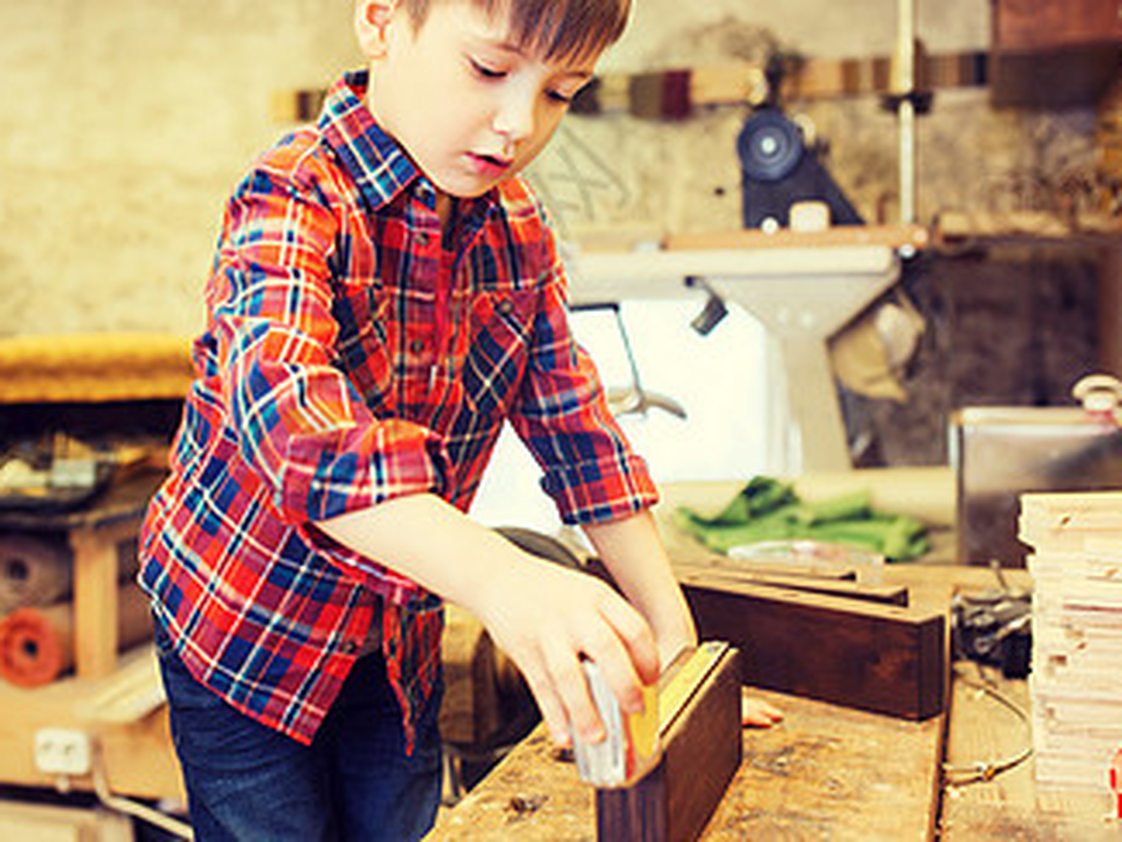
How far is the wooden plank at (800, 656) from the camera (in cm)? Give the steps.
Opposite edges: (698, 629), (950, 669)
Real size ≈ 21.7 cm
Apparent size = √((950 - 698)² + (669 - 629)²) = 255 px
Focal length ≈ 1220 px
Distance from the camera = focal length × real size / apparent size = 1220 × 21.7 / 255 = 103.8 cm
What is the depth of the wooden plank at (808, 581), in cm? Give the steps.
Opposite edges: (678, 569), (908, 592)
Real size ≈ 21.6 cm
Apparent size = √((908 - 678)² + (592 - 569)²) = 231 px
Distance from the camera = focal length × real size / apparent size = 1220 × 21.6 / 231 = 114.1 cm
